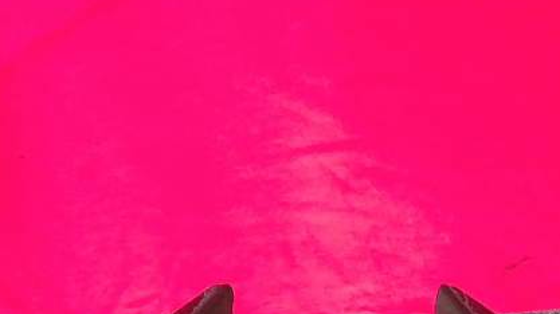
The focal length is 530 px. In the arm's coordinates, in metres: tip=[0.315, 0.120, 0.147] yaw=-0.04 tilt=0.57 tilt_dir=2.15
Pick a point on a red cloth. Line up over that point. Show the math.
Red cloth: at (335, 109)
Going straight down, the gripper lands at: (428, 164)
Gap right in the picture ≈ -0.050 m
Gap up in the picture ≈ 0.025 m
Picture right, in the arm's axes = (cos(yaw), sin(yaw)) = (cos(-0.04), sin(-0.04)) = (0.999, -0.040)
Picture up, in the arm's axes = (-sin(yaw), cos(yaw)) = (0.040, 0.999)
Move = gap right × picture right + gap up × picture up = -0.050 × (0.999, -0.040) + 0.025 × (0.040, 0.999) = (-0.049, 0.027) m
Goal = tip + move = (0.315, 0.120) + (-0.049, 0.027) = (0.266, 0.147) m
Length of the move = √((-0.049)² + 0.027²) = 0.056 m
Lined up already (within 0.02 m)? 0.056 ≥ 0.02, so no
